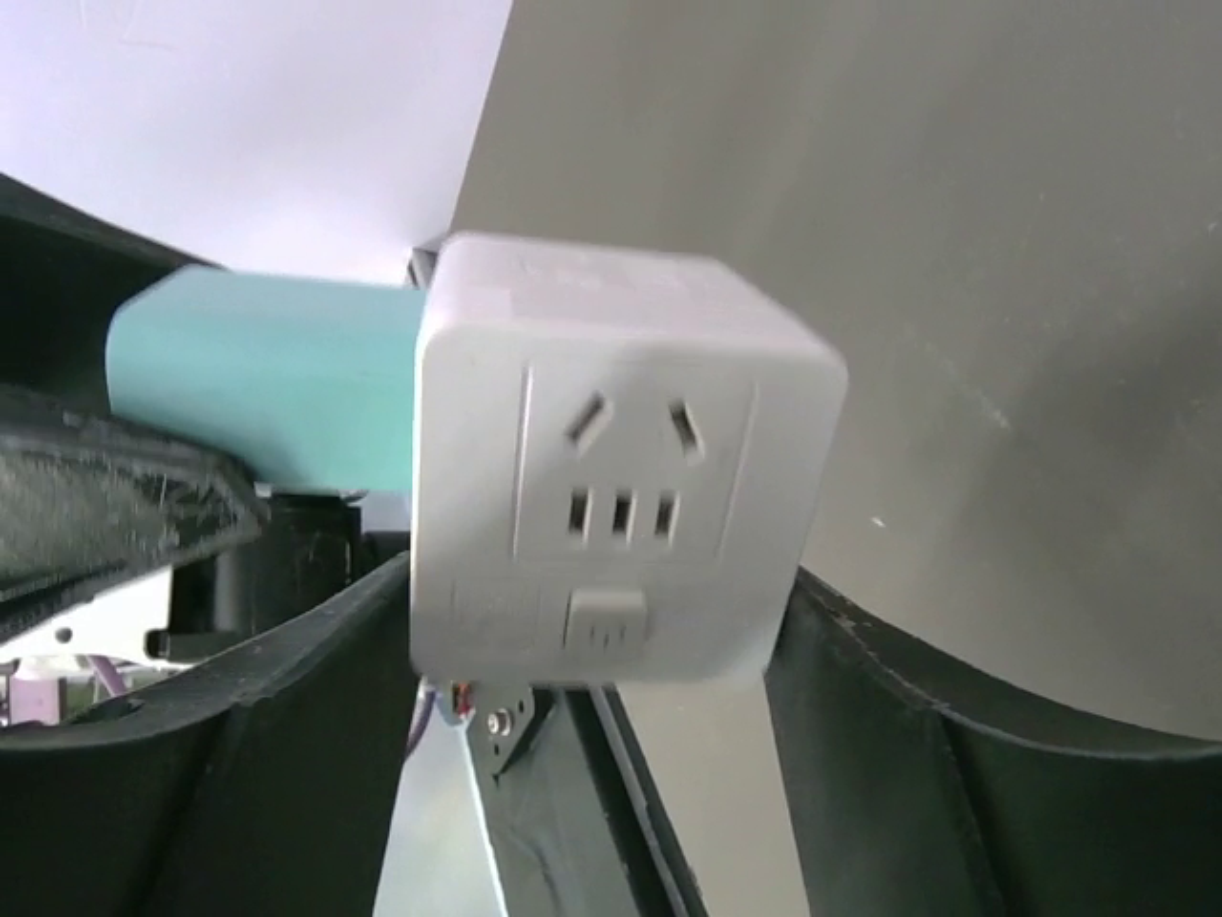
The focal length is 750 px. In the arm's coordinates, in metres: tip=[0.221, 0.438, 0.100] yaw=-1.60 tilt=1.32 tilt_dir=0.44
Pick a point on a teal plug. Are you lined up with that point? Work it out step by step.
Teal plug: at (270, 402)
Spot straight below the gripper: (592, 566)
Offset right in the image ≈ 0.018 m (measured parallel to the ground, though from here the point appears left of the landing spot)
Offset up in the image ≈ 0.021 m
Image right, in the arm's axes = (cos(yaw), sin(yaw)) = (cos(-1.60), sin(-1.60)) = (-0.029, -1.000)
Image up, in the arm's axes = (-sin(yaw), cos(yaw)) = (1.000, -0.029)
Move = offset right * image right + offset up * image up = 0.018 * (-0.029, -1.000) + 0.021 * (1.000, -0.029) = (0.020, -0.019) m
New position = tip + move = (0.221, 0.438) + (0.020, -0.019) = (0.241, 0.419) m
Distance to move = sqrt(0.020^2 + (-0.019)^2) = 0.028 m
Lined up (within 0.02 m)? 0.028 >= 0.02, so no
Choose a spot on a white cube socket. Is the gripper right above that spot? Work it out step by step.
White cube socket: at (602, 461)
Spot straight below the gripper: (592, 566)
Offset right in the image ≈ 0.045 m
Offset up in the image ≈ 0.012 m
Image right, in the arm's axes = (cos(yaw), sin(yaw)) = (cos(-1.60), sin(-1.60)) = (-0.029, -1.000)
Image up, in the arm's axes = (-sin(yaw), cos(yaw)) = (1.000, -0.029)
Move = offset right * image right + offset up * image up = 0.045 * (-0.029, -1.000) + 0.012 * (1.000, -0.029) = (0.011, -0.045) m
New position = tip + move = (0.221, 0.438) + (0.011, -0.045) = (0.232, 0.393) m
Distance to move = sqrt(0.011^2 + (-0.045)^2) = 0.046 m
Lined up (within 0.02 m)? 0.046 >= 0.02, so no
